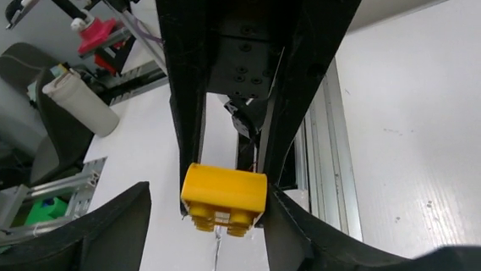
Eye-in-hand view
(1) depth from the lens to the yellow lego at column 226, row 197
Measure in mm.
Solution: About 123 mm.
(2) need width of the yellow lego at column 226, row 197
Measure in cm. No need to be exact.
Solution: About 3 cm.
